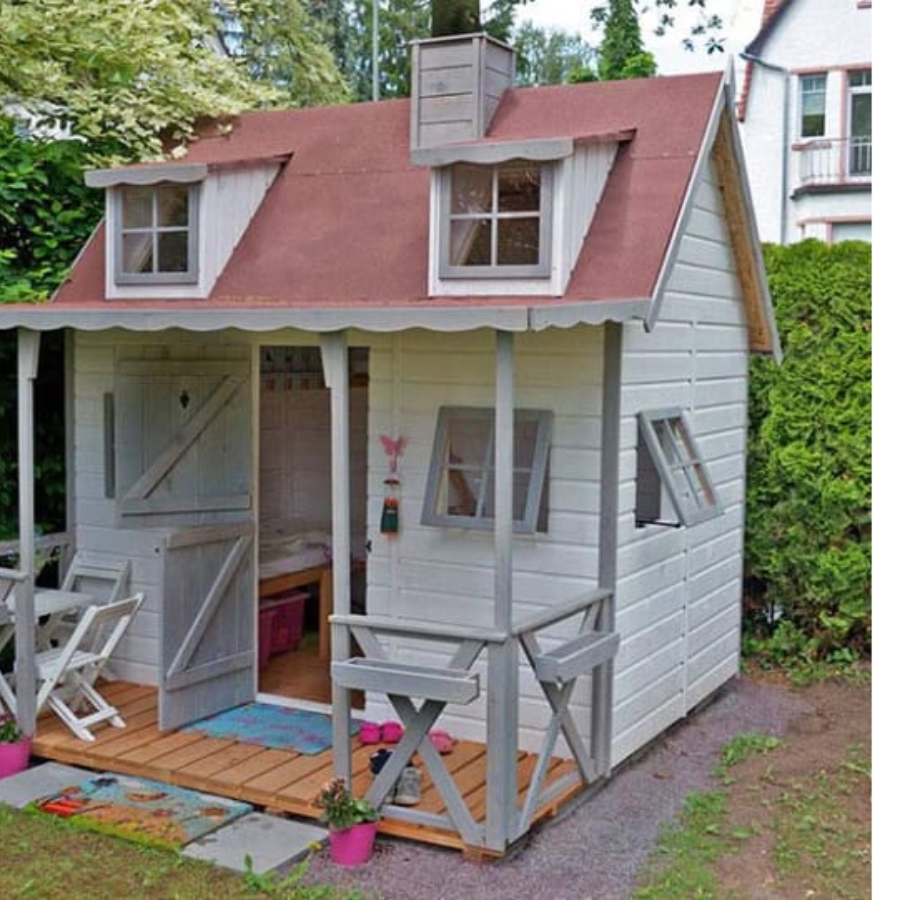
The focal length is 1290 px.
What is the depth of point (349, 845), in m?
5.434
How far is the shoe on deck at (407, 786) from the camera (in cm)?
576.2
